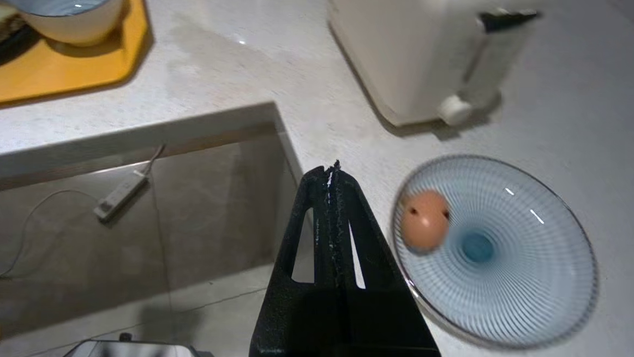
Measured horizontally, which side edge of the photo is a shorter distance from the toaster: right or left?
A: left B: right
B
If we cropped this photo down to only its left half, would the toaster still be in it?
A: yes B: no
B
